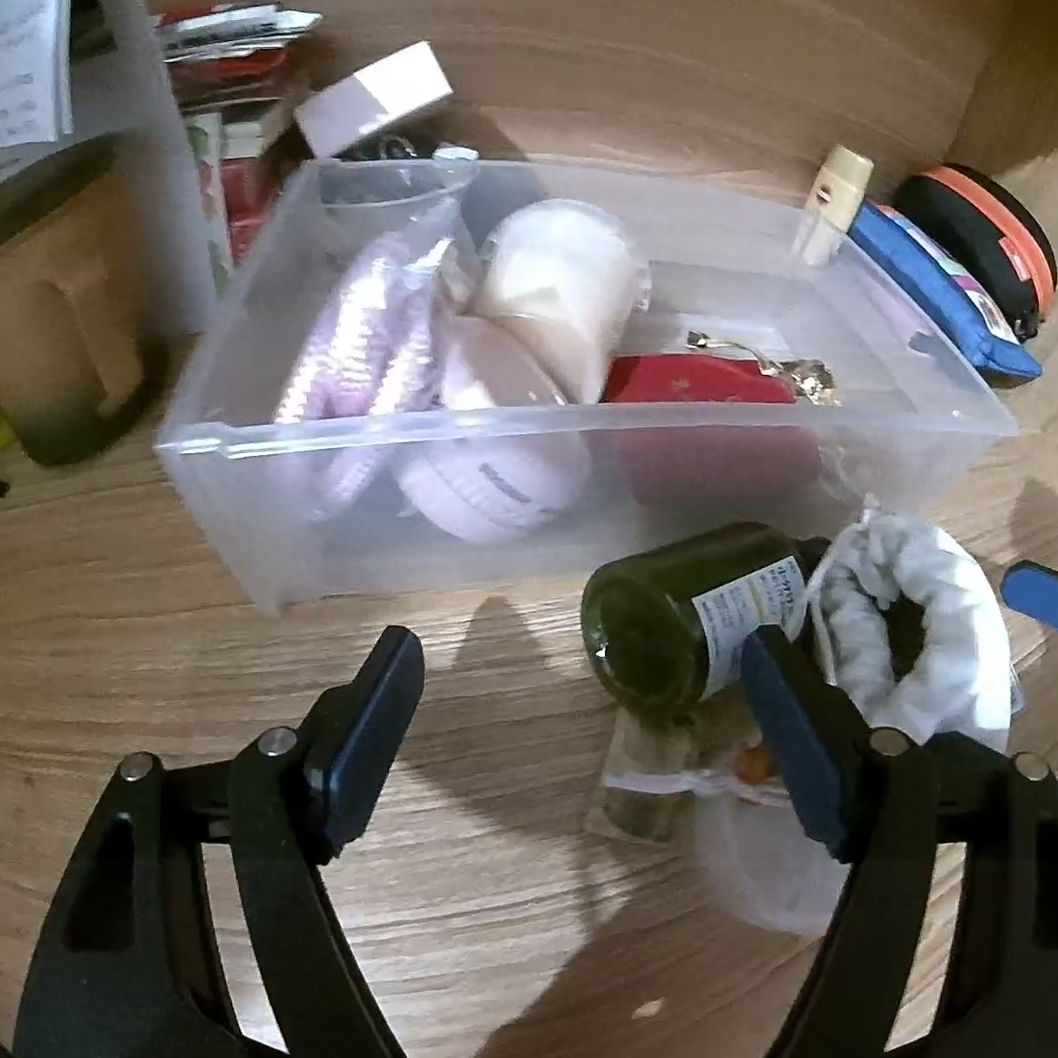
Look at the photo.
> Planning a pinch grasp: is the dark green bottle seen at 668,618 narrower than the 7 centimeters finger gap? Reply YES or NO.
YES
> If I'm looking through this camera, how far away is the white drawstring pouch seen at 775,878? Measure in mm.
94
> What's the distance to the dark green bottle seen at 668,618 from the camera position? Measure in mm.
116
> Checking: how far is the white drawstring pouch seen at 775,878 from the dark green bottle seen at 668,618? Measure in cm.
6.9
